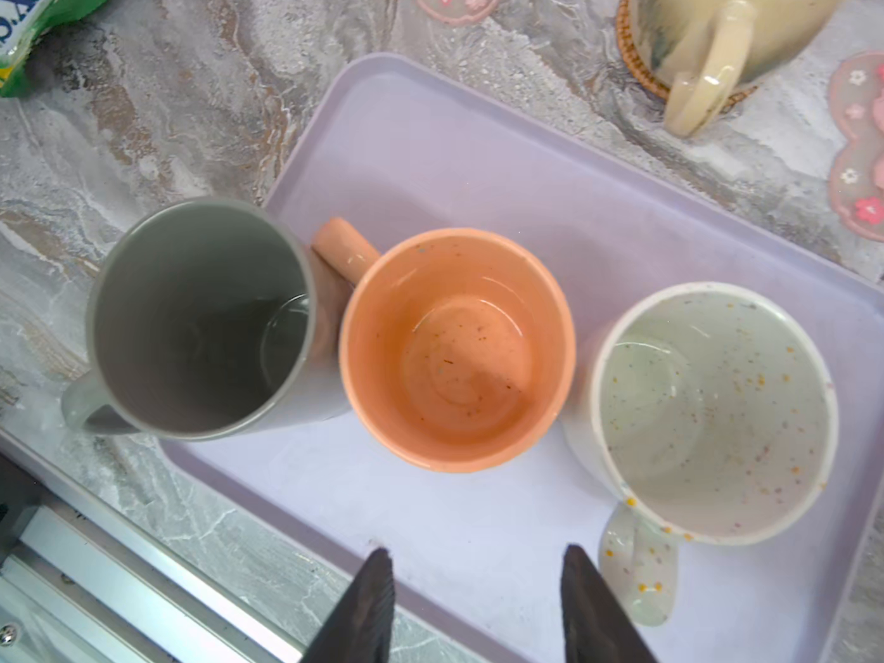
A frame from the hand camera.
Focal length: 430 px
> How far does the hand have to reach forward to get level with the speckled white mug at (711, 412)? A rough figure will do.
about 13 cm
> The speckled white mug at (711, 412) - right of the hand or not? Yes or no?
yes
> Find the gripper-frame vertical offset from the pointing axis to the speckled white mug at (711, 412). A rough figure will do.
down 5 cm
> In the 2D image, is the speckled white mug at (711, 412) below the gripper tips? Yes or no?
no
